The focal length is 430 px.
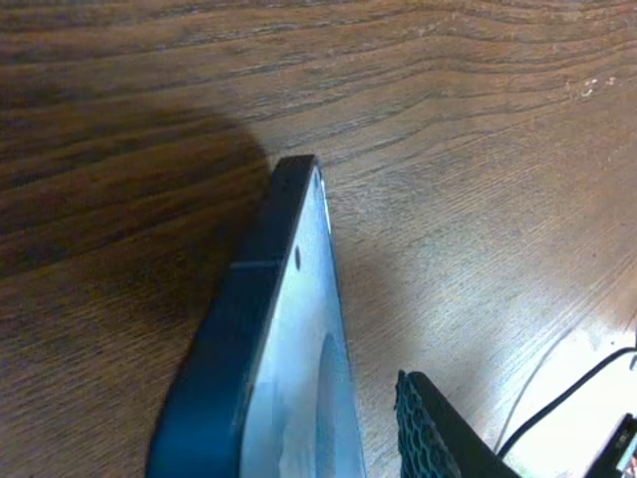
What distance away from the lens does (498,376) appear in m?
0.224

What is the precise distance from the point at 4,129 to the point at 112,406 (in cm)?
5.9

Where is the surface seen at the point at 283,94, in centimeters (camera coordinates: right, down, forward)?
(-0.8, -3.3, 10.1)

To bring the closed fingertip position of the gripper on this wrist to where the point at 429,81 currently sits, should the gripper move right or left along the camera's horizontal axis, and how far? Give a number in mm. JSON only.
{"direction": "right", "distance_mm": 26}

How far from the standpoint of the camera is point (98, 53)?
7.7cm

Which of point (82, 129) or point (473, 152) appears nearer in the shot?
point (82, 129)

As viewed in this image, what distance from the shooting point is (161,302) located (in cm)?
9.7

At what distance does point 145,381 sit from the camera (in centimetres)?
10.0

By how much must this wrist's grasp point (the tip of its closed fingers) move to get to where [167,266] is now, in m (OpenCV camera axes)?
(-0.040, -0.028, 0.001)

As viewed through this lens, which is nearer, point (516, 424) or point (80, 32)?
point (80, 32)

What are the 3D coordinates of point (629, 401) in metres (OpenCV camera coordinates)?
(0.424, 0.222, 0.545)

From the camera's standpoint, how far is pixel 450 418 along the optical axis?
70mm

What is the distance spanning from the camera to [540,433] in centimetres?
30.5

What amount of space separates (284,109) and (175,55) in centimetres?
2.6

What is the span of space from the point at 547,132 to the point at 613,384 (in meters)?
0.389

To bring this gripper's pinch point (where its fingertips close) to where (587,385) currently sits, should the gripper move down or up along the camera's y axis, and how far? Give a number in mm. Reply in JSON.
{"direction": "down", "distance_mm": 96}

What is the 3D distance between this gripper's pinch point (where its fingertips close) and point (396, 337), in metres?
0.063

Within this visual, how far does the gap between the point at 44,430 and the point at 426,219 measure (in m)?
0.116

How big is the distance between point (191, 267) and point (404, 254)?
0.073 metres

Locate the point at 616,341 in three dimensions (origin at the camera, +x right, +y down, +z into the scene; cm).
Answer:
(28.3, 9.8, 38.2)

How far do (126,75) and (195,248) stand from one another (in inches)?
1.46

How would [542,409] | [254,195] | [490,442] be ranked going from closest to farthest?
[254,195], [490,442], [542,409]

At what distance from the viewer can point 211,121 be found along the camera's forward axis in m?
0.092

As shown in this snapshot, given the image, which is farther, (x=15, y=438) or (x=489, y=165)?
(x=489, y=165)

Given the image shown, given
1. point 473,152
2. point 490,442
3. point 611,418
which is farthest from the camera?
point 611,418

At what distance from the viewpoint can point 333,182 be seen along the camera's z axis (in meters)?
0.117

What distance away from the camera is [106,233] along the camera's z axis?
8.6 centimetres
